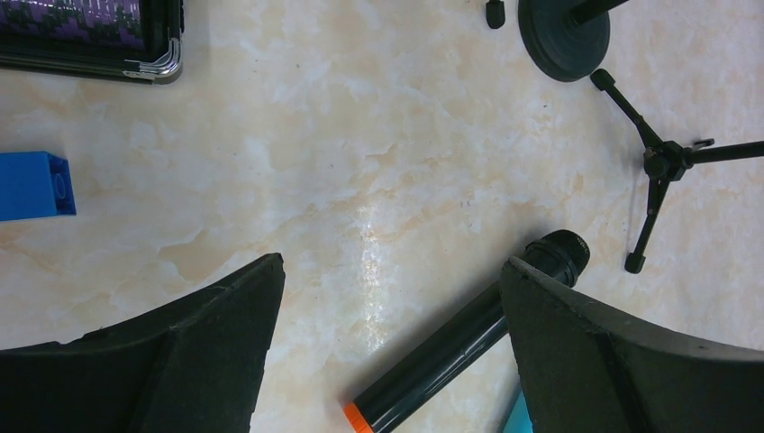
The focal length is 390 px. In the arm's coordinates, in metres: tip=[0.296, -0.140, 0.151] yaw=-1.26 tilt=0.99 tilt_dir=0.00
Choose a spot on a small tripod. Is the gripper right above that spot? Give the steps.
Small tripod: at (669, 158)
Spot straight below the gripper: (304, 253)
Error right in the picture ≈ 0.365 m
Error up in the picture ≈ 0.095 m
Picture right, in the arm's axes = (cos(yaw), sin(yaw)) = (cos(-1.26), sin(-1.26)) = (0.306, -0.952)
Picture up, in the arm's axes = (-sin(yaw), cos(yaw)) = (0.952, 0.306)
Move = error right · picture right + error up · picture up = 0.365 · (0.306, -0.952) + 0.095 · (0.952, 0.306) = (0.202, -0.318) m
Goal = tip + move = (0.296, -0.140) + (0.202, -0.318) = (0.498, -0.458) m
Distance to move = √(0.202² + (-0.318)²) = 0.377 m
Lined up (within 0.02 m)? 0.377 ≥ 0.02, so no
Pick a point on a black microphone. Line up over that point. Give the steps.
Black microphone: at (470, 333)
Spot straight below the gripper: (304, 253)
Error right in the picture ≈ 0.121 m
Error up in the picture ≈ -0.060 m
Picture right, in the arm's axes = (cos(yaw), sin(yaw)) = (cos(-1.26), sin(-1.26)) = (0.306, -0.952)
Picture up, in the arm's axes = (-sin(yaw), cos(yaw)) = (0.952, 0.306)
Move = error right · picture right + error up · picture up = 0.121 · (0.306, -0.952) + (-0.060) · (0.952, 0.306) = (-0.020, -0.134) m
Goal = tip + move = (0.296, -0.140) + (-0.020, -0.134) = (0.276, -0.274) m
Distance to move = √((-0.020)² + (-0.134)²) = 0.135 m
Lined up before the move (within 0.02 m)? 0.135 ≥ 0.02, so no
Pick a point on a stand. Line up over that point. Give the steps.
Stand: at (563, 24)
Spot straight below the gripper: (304, 253)
Error right in the picture ≈ 0.230 m
Error up in the picture ≈ 0.210 m
Picture right, in the arm's axes = (cos(yaw), sin(yaw)) = (cos(-1.26), sin(-1.26)) = (0.306, -0.952)
Picture up, in the arm's axes = (-sin(yaw), cos(yaw)) = (0.952, 0.306)
Move = error right · picture right + error up · picture up = 0.230 · (0.306, -0.952) + 0.210 · (0.952, 0.306) = (0.270, -0.155) m
Goal = tip + move = (0.296, -0.140) + (0.270, -0.155) = (0.566, -0.295) m
Distance to move = √(0.270² + (-0.155)²) = 0.311 m
Lined up before the move (within 0.02 m)? 0.311 ≥ 0.02, so no
